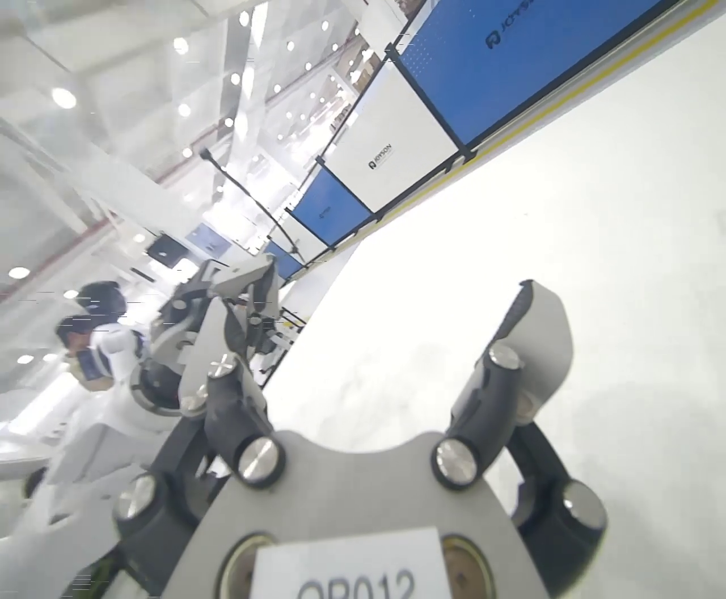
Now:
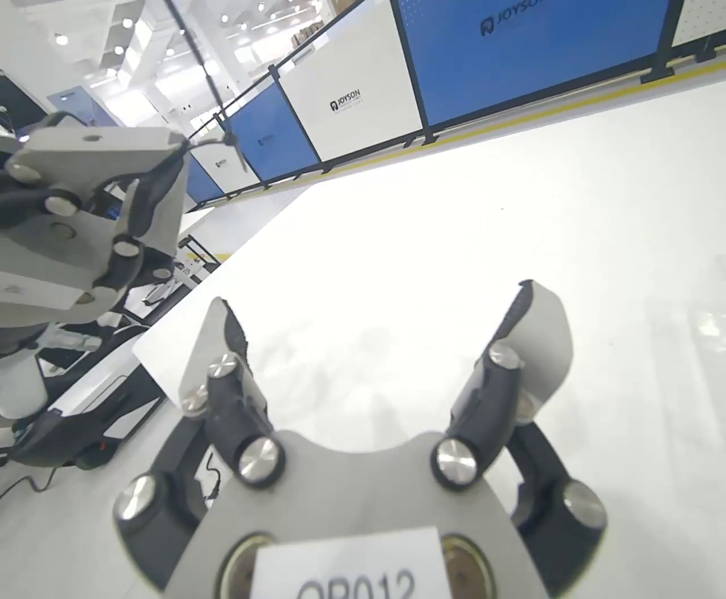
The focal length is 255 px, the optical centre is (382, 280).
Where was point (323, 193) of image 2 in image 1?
[370, 241]
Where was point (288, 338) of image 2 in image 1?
[358, 373]
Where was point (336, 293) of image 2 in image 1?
[390, 325]
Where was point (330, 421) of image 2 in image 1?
[398, 440]
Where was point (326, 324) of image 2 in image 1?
[385, 354]
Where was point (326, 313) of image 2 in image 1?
[384, 344]
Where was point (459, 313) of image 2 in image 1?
[497, 317]
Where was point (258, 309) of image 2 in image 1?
[333, 353]
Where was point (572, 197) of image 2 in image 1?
[595, 171]
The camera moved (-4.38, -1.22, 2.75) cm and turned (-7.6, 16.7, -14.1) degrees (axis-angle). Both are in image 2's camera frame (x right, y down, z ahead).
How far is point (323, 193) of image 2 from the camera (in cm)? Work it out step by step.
Match in image 1: (370, 241)
Lens distortion: small
With the camera's turn undone = (370, 241) rotated by (7.6, -16.7, 14.1) degrees = (307, 191)
Parallax in x = 307 − 323 = -16 px
Pixels from centre = 307 − 382 = -75 px
Depth = (focal length × move right − pixels from centre × move ahead) / parallax = (255 × (-4.38) − (-75) × 2.75) / (-16) = (-1116.9 − (-206.25)) / (-16) = -910.65 / (-16) = 56.9 cm
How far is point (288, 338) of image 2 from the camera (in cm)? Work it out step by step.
Match in image 1: (358, 373)
Lens distortion: small
With the camera's turn undone = (358, 373) rotated by (7.6, -16.7, 14.1) degrees = (262, 324)
Parallax in x = 262 − 288 = -26 px
Pixels from centre = 262 − 382 = -120 px
Depth = (focal length × move right − pixels from centre × move ahead) / parallax = (255 × (-4.38) − (-120) × 2.75) / (-26) = (-1116.9 − (-330)) / (-26) = -786.9 / (-26) = 30.3 cm
